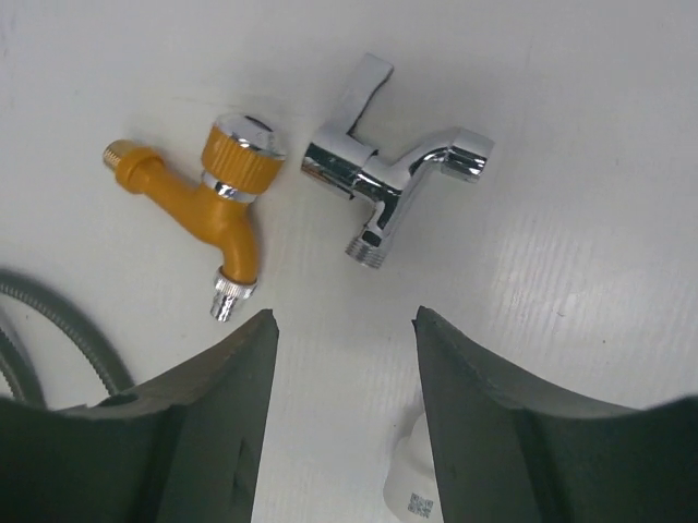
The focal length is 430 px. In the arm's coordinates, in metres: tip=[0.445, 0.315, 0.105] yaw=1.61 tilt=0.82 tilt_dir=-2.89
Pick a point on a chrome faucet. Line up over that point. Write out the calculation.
Chrome faucet: pixel (338, 160)
Spot straight below the gripper: (383, 286)
Gap right in the picture ~ -0.017 m
Gap up in the picture ~ 0.064 m
Picture right, in the arm's axes = (cos(yaw), sin(yaw)) = (cos(1.61), sin(1.61)) = (-0.039, 0.999)
Picture up, in the arm's axes = (-sin(yaw), cos(yaw)) = (-0.999, -0.039)
Move = gap right * picture right + gap up * picture up = -0.017 * (-0.039, 0.999) + 0.064 * (-0.999, -0.039) = (-0.063, -0.019) m
Target = tip + move = (0.445, 0.315) + (-0.063, -0.019) = (0.382, 0.296) m
Distance to move = sqrt((-0.063)**2 + (-0.019)**2) = 0.066 m
Lined up to begin with (within 0.02 m)? 0.066 >= 0.02, so no
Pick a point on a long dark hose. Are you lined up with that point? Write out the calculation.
Long dark hose: pixel (20, 376)
Spot straight below the gripper: (383, 286)
Gap right in the picture ~ -0.247 m
Gap up in the picture ~ -0.065 m
Picture right, in the arm's axes = (cos(yaw), sin(yaw)) = (cos(1.61), sin(1.61)) = (-0.039, 0.999)
Picture up, in the arm's axes = (-sin(yaw), cos(yaw)) = (-0.999, -0.039)
Move = gap right * picture right + gap up * picture up = -0.247 * (-0.039, 0.999) + (-0.065) * (-0.999, -0.039) = (0.075, -0.244) m
Target = tip + move = (0.445, 0.315) + (0.075, -0.244) = (0.520, 0.071) m
Distance to move = sqrt(0.075**2 + (-0.244)**2) = 0.255 m
Lined up (within 0.02 m)? 0.255 >= 0.02, so no
